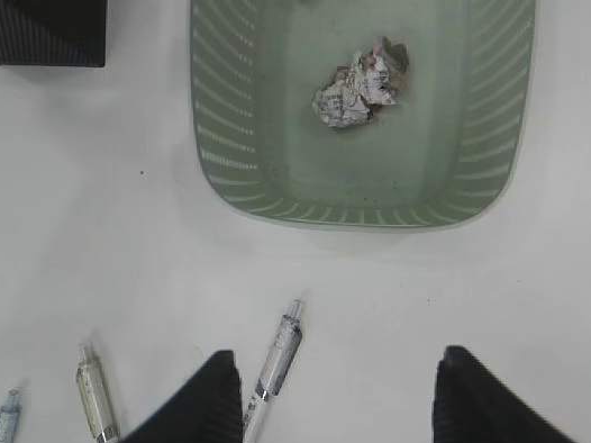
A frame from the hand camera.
Specify the displacement of the fingertips to the pen seen at (3,424), resolved along the gripper's left-right, up-down and forward-back axes. In meters, please. left 0.202, down 0.169, forward 0.174
